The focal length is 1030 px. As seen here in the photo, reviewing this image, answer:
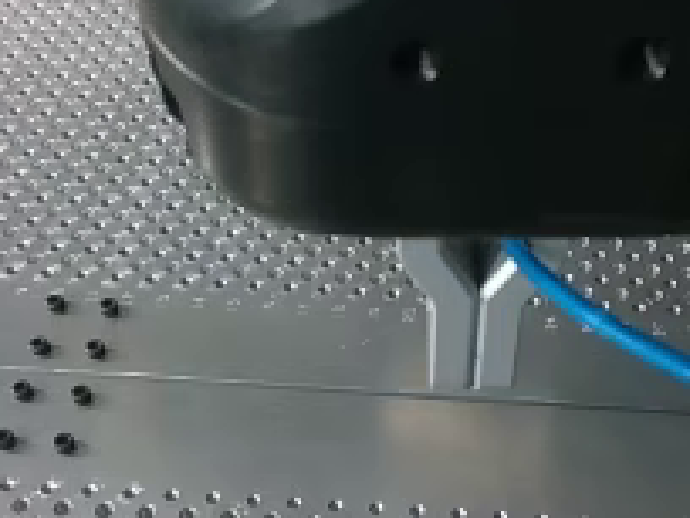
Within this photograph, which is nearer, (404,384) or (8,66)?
(404,384)

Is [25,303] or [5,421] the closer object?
[5,421]

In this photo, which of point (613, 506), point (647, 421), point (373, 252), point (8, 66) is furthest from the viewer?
point (8, 66)

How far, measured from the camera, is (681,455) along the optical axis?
1.668ft

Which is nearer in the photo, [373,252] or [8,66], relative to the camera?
[373,252]

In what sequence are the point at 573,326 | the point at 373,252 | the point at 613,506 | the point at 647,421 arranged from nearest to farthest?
1. the point at 613,506
2. the point at 647,421
3. the point at 573,326
4. the point at 373,252

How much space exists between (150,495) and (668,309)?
0.986 ft

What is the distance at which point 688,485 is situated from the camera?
1.627 ft

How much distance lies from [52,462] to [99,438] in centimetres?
2.5

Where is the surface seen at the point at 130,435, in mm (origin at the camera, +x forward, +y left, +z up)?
(524, 109, -89)

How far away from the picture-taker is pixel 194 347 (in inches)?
22.11

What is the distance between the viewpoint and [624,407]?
530 mm

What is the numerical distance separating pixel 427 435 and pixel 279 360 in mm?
92

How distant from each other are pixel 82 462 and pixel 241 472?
7.9cm

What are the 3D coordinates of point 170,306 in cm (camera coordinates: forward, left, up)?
(58.2, 9.8, -2.7)

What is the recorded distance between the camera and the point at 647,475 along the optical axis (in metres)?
0.501

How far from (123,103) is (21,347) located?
21.1cm

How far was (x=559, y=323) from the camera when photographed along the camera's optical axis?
570 millimetres

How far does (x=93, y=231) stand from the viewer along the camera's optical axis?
62.5 centimetres

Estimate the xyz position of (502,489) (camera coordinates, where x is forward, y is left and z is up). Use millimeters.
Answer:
(497, -77, -113)

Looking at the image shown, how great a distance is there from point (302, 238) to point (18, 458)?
0.204 m

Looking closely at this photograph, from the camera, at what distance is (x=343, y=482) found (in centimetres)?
50.1

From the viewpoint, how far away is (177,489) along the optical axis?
501mm
